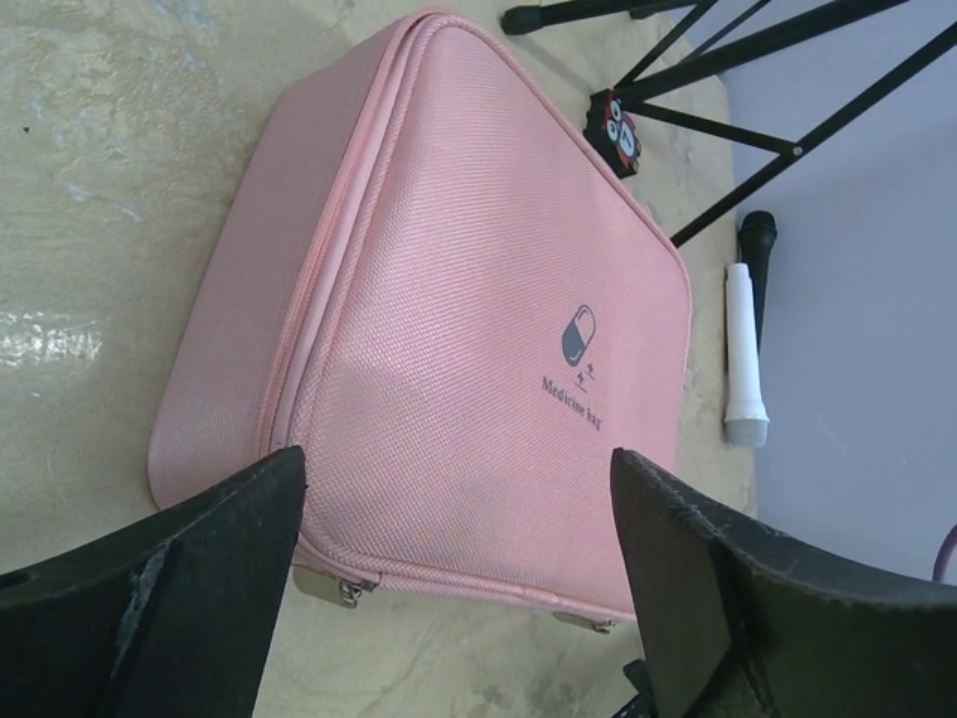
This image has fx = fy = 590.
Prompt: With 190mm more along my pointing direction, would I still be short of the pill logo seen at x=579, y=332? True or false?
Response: False

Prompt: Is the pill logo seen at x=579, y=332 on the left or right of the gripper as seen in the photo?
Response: Right

